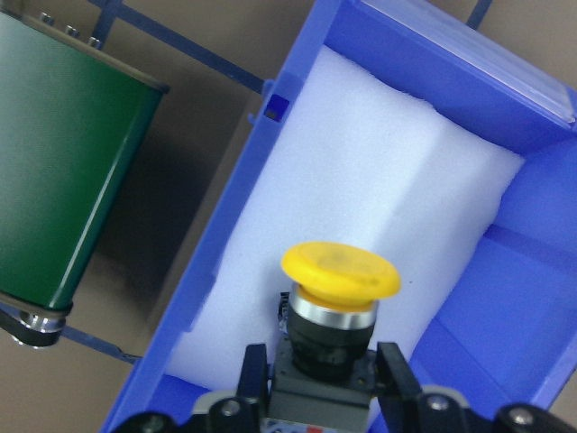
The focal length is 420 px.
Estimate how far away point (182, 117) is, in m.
0.309
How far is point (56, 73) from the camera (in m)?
0.231
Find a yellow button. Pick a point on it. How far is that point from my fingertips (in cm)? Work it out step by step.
Where the fingertips would meet: at (321, 367), depth: about 16.0 cm
Yellow button: at (345, 275), depth: about 14.2 cm
Ahead = object depth - fingertip depth = 14.2 - 16.0 = -1.8 cm
Right of the fingertips: about 0.7 cm
Down from the fingertips: about -3.8 cm
Distance = sqrt(ahead^2 + right^2 + down^2) = sqrt((-1.8)^2 + 0.7^2 + (-3.8)^2) = 4.3 cm
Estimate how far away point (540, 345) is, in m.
0.236
